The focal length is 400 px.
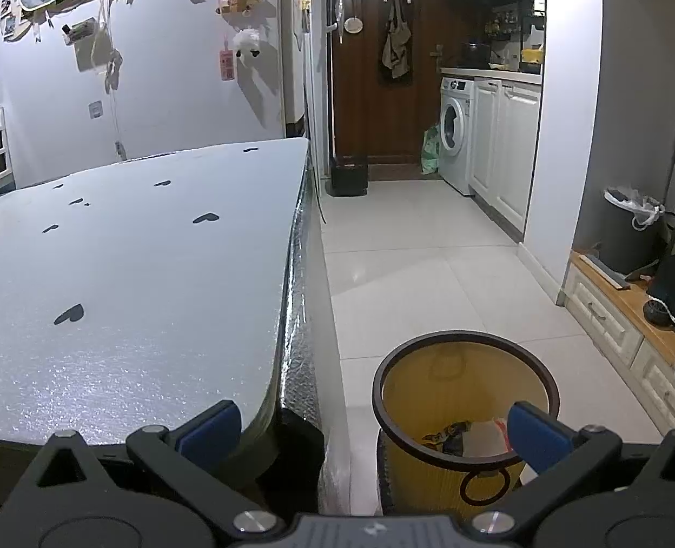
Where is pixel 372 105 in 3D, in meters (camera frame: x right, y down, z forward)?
(0.264, -1.408, 3.158)

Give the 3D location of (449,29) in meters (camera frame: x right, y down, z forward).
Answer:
(0.887, -2.108, 2.887)

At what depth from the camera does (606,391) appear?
1.08 meters

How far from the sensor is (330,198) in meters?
2.77

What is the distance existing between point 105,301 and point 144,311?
47 millimetres

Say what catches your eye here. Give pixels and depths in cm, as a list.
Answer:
- worktop (104,284): 28.5 cm
- low wooden bench (661,338): 91.0 cm
- white tiled floor (429,262): 189.8 cm

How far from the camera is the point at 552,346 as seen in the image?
4.269 ft

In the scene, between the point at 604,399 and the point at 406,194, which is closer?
the point at 604,399

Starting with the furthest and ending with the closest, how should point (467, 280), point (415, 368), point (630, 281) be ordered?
1. point (467, 280)
2. point (630, 281)
3. point (415, 368)

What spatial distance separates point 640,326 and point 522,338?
0.46 m

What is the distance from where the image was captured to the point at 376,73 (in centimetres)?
303.6

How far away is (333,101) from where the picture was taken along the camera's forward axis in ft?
10.10

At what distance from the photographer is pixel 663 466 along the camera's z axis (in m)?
0.06

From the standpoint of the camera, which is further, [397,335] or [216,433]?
[397,335]

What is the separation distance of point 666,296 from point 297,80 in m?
1.43

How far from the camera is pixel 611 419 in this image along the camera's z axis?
0.97 m

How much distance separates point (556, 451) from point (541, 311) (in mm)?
1600

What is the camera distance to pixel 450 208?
8.304 feet
